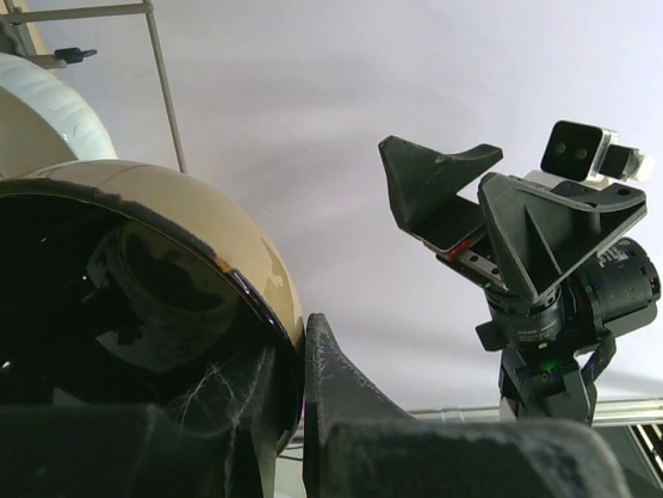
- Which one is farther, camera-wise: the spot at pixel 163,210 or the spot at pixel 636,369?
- the spot at pixel 636,369
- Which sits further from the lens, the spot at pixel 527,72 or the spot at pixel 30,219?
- the spot at pixel 527,72
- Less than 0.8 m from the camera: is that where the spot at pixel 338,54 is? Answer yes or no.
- yes
